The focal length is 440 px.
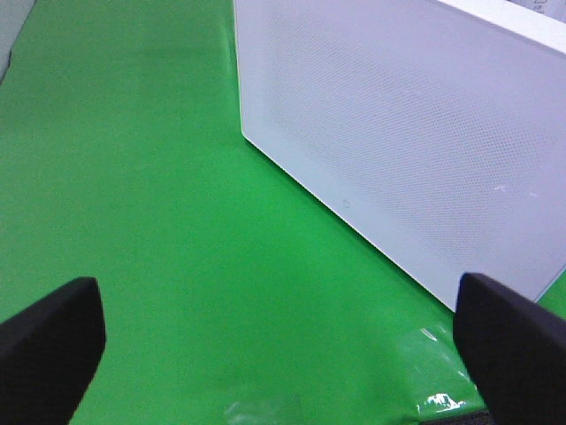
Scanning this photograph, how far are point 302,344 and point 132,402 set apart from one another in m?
0.143

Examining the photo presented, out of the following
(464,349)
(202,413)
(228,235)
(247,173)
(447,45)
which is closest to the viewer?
(464,349)

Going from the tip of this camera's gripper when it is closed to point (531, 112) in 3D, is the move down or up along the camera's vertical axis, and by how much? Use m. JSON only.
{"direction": "up", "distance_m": 0.079}

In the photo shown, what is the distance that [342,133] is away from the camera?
39.8 cm

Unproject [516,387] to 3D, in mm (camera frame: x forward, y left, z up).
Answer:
(95, -51, -42)

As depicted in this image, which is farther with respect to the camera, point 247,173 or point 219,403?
point 247,173

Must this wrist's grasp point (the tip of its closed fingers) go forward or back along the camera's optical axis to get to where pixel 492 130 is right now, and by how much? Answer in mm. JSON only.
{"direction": "forward", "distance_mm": 160}

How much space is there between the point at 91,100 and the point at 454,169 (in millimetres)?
516

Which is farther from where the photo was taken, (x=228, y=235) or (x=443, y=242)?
(x=228, y=235)

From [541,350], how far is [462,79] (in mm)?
228

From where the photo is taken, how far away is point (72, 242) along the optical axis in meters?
0.456

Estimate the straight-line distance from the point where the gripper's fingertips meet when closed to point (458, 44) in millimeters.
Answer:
223

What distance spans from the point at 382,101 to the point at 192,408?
0.282 metres

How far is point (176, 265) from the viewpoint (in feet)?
1.431

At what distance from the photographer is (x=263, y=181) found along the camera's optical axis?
51.7 centimetres

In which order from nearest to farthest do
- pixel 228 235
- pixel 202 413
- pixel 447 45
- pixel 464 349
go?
pixel 464 349
pixel 447 45
pixel 202 413
pixel 228 235

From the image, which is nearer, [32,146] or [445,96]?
[445,96]

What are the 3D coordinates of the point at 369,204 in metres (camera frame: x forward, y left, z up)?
(0.420, -0.085, -0.011)

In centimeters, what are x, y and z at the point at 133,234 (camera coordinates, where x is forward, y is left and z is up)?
(46.3, 15.6, -4.3)

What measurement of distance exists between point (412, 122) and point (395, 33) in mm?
66

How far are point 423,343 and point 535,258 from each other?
0.128 meters

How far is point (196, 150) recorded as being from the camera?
1.818 feet

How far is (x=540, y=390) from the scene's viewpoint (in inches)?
3.43

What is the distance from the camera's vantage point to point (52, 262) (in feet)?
1.440

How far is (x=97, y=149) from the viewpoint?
55.6 centimetres

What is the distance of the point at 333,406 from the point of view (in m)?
0.345

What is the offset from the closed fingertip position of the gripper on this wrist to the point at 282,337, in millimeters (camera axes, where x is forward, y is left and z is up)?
(263, -1, -95)
